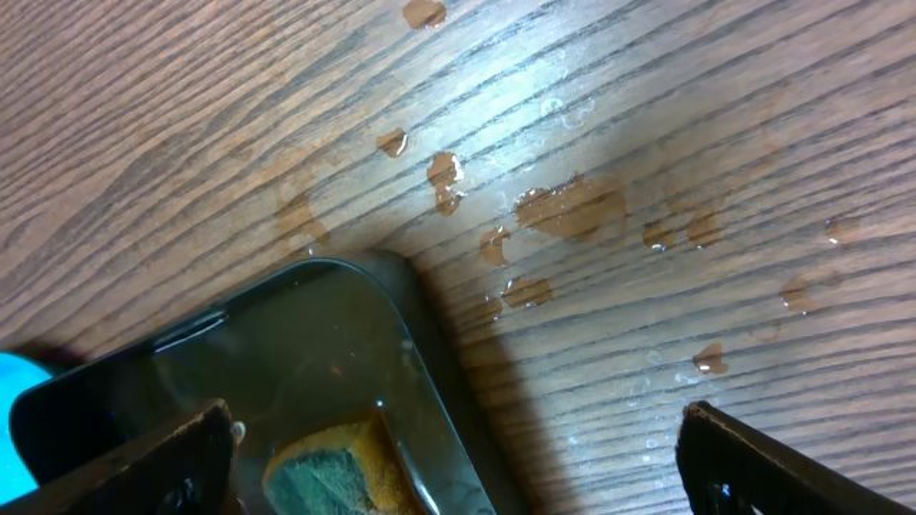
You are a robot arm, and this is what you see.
(1) Left or right of the gripper: the black tray seen at (317,348)?
Solution: left
(2) tcp to the black tray seen at (317,348) along the approach axis, how far
Use cm. Digits only.
Solution: 8.7
